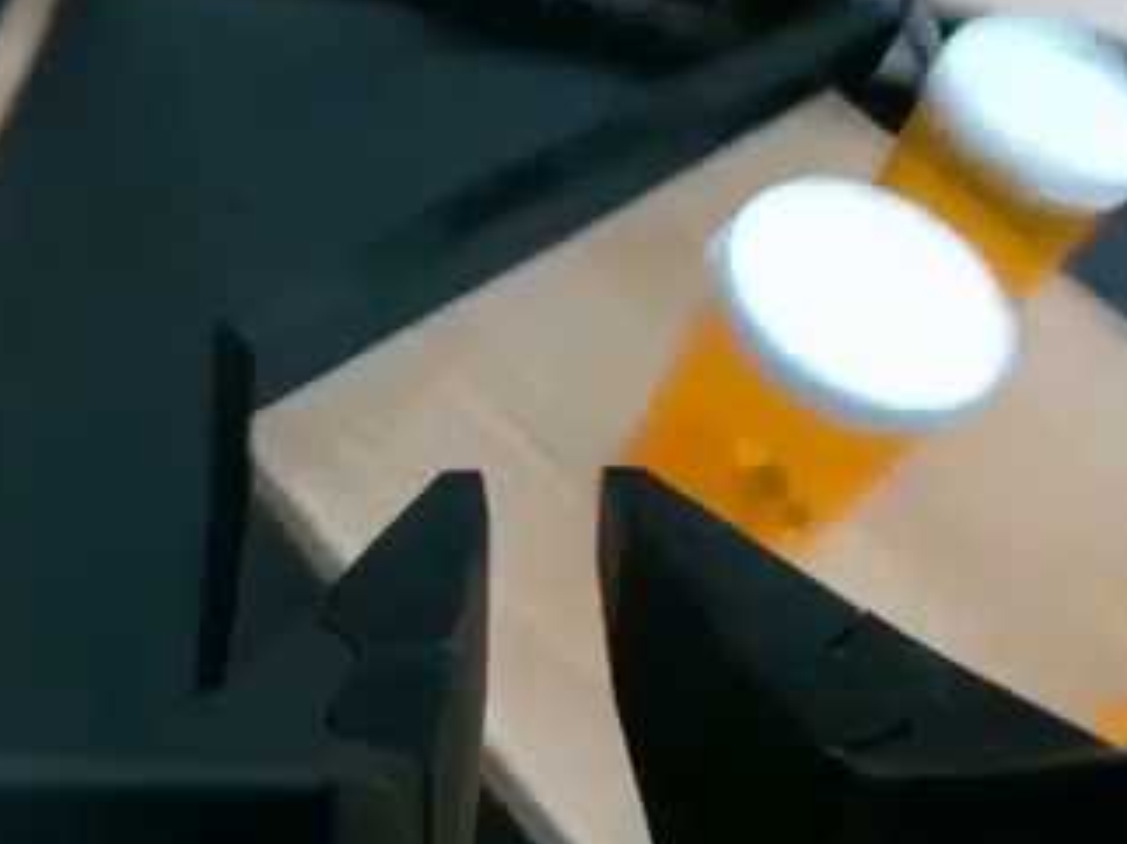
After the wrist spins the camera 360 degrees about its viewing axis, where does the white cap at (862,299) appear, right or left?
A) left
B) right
B
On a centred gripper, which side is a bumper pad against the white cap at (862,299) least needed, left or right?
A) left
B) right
A
